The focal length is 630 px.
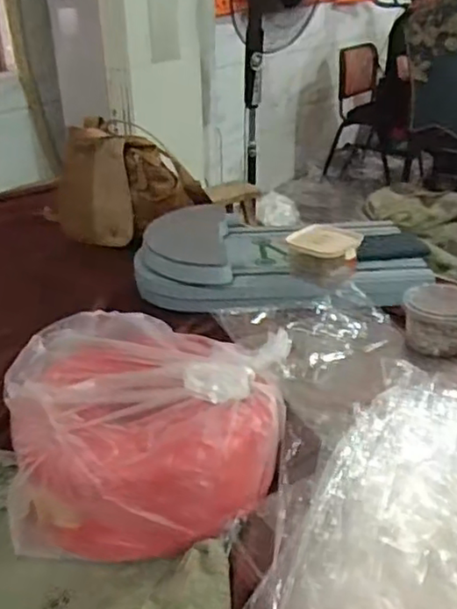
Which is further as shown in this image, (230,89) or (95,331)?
(230,89)

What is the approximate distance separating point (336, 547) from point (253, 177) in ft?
6.793

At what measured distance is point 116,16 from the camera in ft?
6.038

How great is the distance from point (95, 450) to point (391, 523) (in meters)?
0.289

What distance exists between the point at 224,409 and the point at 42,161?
1884 mm

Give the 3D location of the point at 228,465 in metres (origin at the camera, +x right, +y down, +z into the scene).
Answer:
(0.000, 0.160, 0.618)

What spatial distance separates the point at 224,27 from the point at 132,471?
2283 millimetres

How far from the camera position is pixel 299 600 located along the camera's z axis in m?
0.537

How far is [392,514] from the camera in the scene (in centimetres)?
59.7

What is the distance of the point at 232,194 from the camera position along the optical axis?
90.24 inches

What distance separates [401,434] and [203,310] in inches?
16.02

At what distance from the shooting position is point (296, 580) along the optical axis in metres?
0.550

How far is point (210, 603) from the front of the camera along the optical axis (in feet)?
1.803

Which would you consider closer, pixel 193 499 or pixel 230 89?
pixel 193 499

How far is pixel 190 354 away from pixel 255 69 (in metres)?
1.889

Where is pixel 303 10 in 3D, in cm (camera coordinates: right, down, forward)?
(25.8, -102.0, 225.7)

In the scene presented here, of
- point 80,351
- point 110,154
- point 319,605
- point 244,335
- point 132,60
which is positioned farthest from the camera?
point 132,60

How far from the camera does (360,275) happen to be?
1052 millimetres

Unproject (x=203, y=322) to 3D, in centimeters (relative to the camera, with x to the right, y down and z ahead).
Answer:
(-4.0, 2.8, 97.2)

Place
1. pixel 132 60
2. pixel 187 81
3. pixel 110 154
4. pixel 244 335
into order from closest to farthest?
pixel 244 335 → pixel 110 154 → pixel 132 60 → pixel 187 81

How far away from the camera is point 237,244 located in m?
1.159

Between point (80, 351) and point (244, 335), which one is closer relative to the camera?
point (80, 351)

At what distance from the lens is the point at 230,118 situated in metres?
2.724
